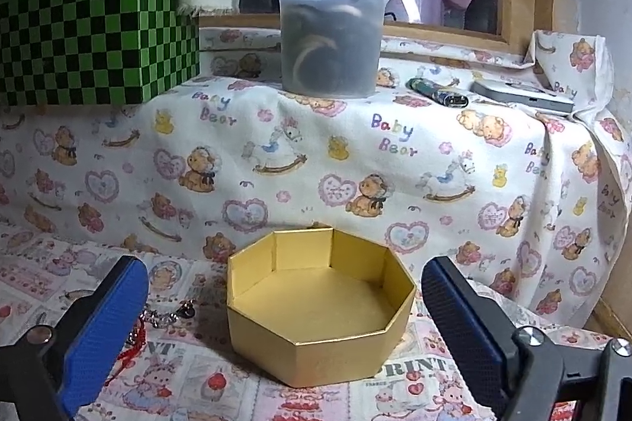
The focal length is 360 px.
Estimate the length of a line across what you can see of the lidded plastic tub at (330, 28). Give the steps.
True size ≈ 7.8 cm
Edge pixels: (280, 24), (383, 29)
Apparent size = √((383 - 280)² + (29 - 24)²) = 103 px
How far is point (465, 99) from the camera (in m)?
0.26
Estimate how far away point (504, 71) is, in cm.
33.2
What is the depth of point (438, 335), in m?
0.21
